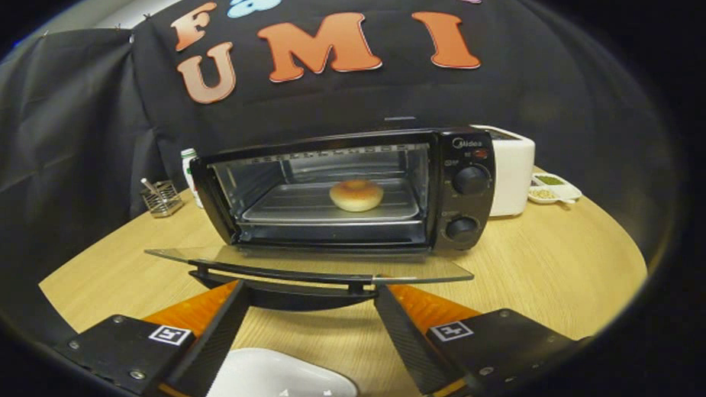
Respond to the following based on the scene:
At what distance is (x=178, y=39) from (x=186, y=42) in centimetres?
5.4

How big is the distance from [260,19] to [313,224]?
0.81 m

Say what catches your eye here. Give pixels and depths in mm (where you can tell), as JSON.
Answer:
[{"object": "wooden table", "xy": [549, 264]}, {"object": "lowered glass door", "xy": [311, 264]}, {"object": "white dish", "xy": [281, 387]}, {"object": "toaster oven", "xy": [349, 192], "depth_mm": 339}]

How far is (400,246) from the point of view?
304 millimetres

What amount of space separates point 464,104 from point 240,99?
0.76 m

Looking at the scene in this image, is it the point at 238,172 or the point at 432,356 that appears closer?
the point at 432,356

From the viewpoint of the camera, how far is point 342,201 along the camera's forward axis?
0.34 m

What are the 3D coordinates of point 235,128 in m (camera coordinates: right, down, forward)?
(-0.430, -0.303, 0.825)

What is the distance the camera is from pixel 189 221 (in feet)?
1.69

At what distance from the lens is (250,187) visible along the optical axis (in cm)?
37.6

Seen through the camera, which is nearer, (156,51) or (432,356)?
(432,356)

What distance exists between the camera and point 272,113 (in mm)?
782

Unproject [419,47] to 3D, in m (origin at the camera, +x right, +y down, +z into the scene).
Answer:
(0.225, -0.515, 0.608)

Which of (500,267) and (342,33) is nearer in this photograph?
(500,267)

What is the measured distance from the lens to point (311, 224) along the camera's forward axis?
0.33 m

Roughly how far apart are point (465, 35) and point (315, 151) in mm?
732

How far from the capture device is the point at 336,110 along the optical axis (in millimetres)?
757

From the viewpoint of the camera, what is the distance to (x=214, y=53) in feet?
2.15
